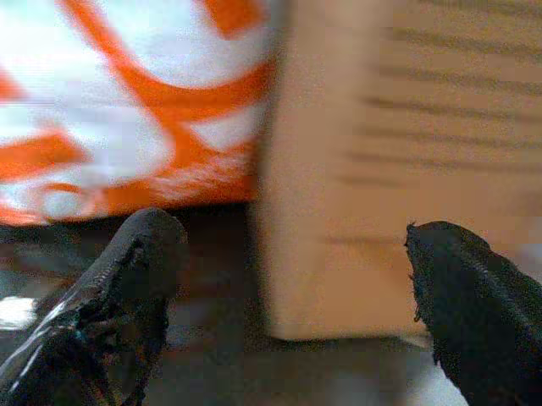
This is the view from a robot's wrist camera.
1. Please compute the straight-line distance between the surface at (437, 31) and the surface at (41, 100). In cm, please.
27.8cm
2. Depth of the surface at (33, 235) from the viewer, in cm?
35.0cm
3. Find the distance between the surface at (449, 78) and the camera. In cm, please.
16.0cm
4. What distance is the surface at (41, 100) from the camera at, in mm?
267mm
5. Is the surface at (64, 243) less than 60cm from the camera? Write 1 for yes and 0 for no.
1
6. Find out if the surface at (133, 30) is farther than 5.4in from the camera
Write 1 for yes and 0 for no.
1
